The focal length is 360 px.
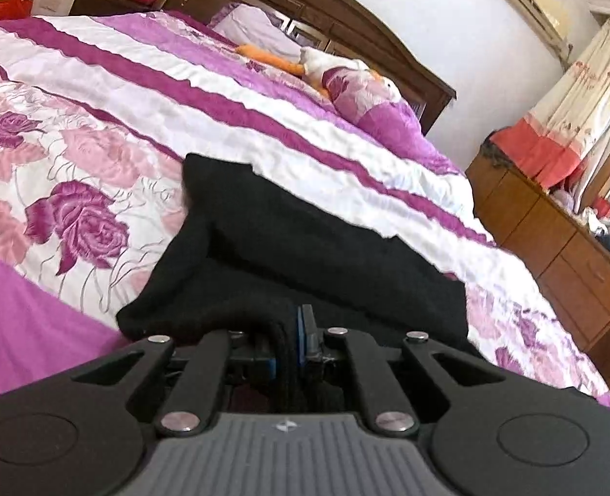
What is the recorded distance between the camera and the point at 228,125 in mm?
598

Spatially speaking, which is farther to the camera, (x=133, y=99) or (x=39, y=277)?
(x=133, y=99)

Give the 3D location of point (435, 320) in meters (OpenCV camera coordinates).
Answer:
(0.158, 0.089, 0.415)

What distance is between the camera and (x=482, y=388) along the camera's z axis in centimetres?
6.8

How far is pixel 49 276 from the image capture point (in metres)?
0.20

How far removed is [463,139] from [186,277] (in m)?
2.71

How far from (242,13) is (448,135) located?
167.5cm

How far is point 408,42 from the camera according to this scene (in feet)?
6.76

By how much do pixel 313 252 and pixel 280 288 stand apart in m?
0.06

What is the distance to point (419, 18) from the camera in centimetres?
196.7

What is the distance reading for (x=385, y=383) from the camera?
0.246 feet

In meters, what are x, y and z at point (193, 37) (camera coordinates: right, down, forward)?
(-0.484, -0.922, 1.350)

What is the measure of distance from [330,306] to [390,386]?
279 mm

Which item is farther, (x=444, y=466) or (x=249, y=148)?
(x=249, y=148)

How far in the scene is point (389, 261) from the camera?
509 mm

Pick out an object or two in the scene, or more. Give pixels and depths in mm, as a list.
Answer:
- black buttoned cardigan (318,259): 374 mm
- wooden dresser (590,264): 1439 mm
- stuffed toy (328,65): 1517 mm
- dark wooden headboard (338,7): 1874 mm

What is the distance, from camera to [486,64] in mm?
2154

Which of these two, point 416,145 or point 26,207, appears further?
point 416,145
